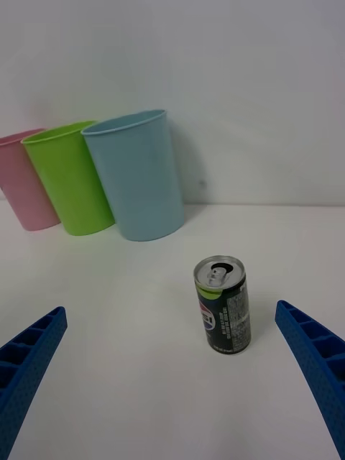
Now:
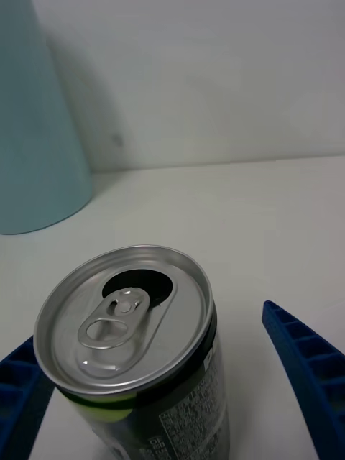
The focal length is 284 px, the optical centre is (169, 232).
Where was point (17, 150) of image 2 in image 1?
[150, 194]
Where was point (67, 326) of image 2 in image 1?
[201, 275]
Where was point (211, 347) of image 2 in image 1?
[242, 284]
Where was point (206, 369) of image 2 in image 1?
[240, 290]
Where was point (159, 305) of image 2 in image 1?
[229, 272]
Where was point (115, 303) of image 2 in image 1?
[215, 271]
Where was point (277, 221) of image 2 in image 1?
[299, 249]
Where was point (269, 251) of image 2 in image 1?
[289, 266]
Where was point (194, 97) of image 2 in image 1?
[257, 162]
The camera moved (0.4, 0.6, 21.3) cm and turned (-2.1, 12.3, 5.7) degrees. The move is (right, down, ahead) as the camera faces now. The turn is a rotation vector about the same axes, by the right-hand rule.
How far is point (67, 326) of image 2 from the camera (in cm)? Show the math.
Match in image 1: (201, 275)
Lens distortion: small
Without the rotation = (201, 275) rotated by (2.1, -12.3, -5.7) degrees = (143, 264)
Shift in x = 143 - 67 = 76 px
Pixels from centre = 143 - 169 = -26 px
Depth = (focal length × move right - pixels from centre × move ahead) / shift = (284 × 0.4 - (-26) × 21.3) / 76 = (113.6 - (-553.8)) / 76 = 667.4 / 76 = 8.8 cm
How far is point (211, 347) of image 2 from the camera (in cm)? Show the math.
Match in image 1: (242, 284)
Lens distortion: small
Without the rotation = (242, 284) rotated by (2.1, -12.3, -5.7) degrees = (183, 268)
Shift in y = 268 - 347 = -79 px
Pixels from centre = 268 - 232 = 36 px
Depth = (focal length × move down - pixels from centre × move ahead) / shift = (284 × 0.6 - 36 × 21.3) / (-79) = (170.4 - 766.8) / (-79) = -596.4 / (-79) = 7.5 cm
